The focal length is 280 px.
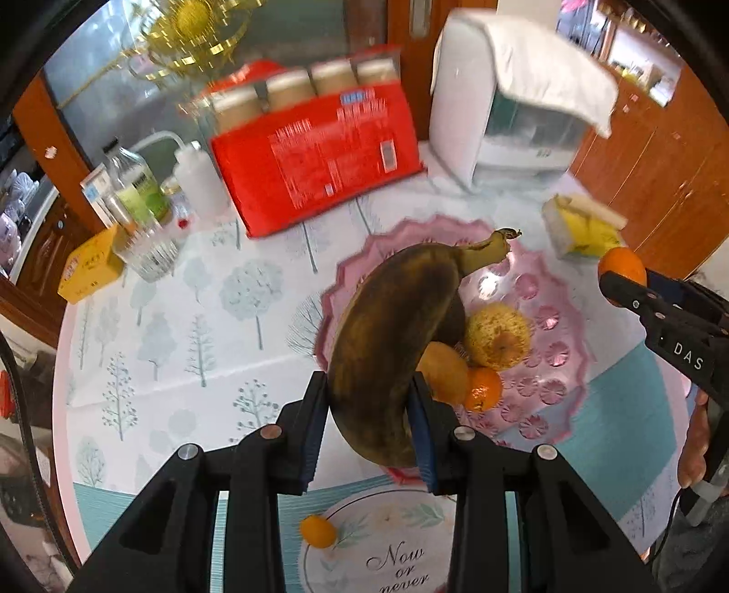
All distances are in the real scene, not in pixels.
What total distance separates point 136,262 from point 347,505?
16.27 inches

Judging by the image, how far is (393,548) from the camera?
0.662 ft

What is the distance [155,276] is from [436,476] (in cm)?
44.5

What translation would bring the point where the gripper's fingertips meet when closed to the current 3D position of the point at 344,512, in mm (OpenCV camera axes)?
(-18, 164, 91)

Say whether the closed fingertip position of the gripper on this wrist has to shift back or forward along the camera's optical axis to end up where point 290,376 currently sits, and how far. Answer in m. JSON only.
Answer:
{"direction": "forward", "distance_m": 0.154}

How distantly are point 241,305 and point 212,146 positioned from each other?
0.201 metres

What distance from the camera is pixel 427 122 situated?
1.412ft

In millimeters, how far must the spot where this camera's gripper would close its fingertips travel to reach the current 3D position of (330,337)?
109

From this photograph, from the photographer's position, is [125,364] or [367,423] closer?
[367,423]

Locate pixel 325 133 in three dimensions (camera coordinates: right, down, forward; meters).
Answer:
(-0.046, -0.215, 0.293)

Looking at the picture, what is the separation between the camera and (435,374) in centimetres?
21.2

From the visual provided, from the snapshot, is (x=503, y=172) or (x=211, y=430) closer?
(x=211, y=430)

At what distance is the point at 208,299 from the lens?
0.328 metres

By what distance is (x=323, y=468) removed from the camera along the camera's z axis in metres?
0.242

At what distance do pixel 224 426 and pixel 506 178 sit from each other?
540mm

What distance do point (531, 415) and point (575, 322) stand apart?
11.0 centimetres

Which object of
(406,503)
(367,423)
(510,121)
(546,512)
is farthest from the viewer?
(510,121)

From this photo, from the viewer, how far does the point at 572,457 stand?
22.8 cm

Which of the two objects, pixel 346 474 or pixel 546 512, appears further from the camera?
pixel 346 474

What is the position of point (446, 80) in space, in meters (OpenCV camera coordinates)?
(0.121, -0.333, 0.292)

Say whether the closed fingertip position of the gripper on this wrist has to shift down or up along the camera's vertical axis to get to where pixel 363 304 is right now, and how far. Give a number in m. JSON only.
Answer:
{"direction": "up", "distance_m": 0.036}

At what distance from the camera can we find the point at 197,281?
340 mm

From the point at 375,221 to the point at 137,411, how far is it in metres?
0.419

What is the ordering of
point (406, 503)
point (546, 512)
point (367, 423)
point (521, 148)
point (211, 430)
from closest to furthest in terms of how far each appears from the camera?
point (546, 512), point (367, 423), point (406, 503), point (211, 430), point (521, 148)

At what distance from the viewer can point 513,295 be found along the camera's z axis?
0.951 feet

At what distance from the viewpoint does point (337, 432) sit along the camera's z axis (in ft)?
0.852

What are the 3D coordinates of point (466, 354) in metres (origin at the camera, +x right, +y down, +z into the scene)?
(0.103, 0.045, 0.264)
